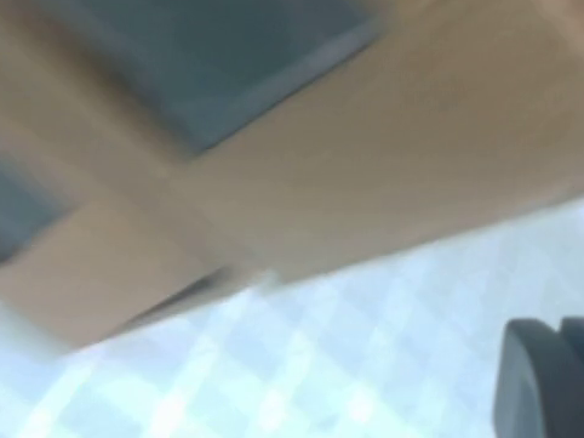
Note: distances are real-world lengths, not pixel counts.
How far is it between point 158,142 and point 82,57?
29 mm

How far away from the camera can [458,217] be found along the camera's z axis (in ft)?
0.567

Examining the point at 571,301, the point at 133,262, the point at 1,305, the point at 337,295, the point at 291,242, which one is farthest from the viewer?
the point at 571,301

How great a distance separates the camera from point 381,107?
15.7 centimetres

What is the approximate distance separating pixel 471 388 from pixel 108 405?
25.7 centimetres

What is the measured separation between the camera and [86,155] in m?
0.218

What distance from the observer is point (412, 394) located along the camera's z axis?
1.512 feet

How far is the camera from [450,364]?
490 mm

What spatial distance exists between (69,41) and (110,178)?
0.051 meters

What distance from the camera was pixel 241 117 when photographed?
0.582 feet

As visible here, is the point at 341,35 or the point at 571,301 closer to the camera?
the point at 341,35

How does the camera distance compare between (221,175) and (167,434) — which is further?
(167,434)

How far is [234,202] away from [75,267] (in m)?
0.101

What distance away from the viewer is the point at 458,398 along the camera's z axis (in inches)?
19.03

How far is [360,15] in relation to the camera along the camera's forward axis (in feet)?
0.467

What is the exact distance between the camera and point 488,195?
6.46 inches

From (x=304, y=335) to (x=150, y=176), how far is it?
234 mm

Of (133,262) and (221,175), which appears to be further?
(133,262)

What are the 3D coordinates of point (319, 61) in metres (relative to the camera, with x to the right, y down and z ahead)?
(0.006, -0.033, 0.155)

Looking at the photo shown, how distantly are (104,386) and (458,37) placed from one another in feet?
0.872

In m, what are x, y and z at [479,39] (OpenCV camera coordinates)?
(0.034, -0.033, 0.136)

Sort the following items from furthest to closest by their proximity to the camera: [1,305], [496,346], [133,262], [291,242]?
[496,346] → [1,305] → [133,262] → [291,242]

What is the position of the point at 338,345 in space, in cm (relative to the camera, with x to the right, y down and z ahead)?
(2.8, 7.6, 43.9)
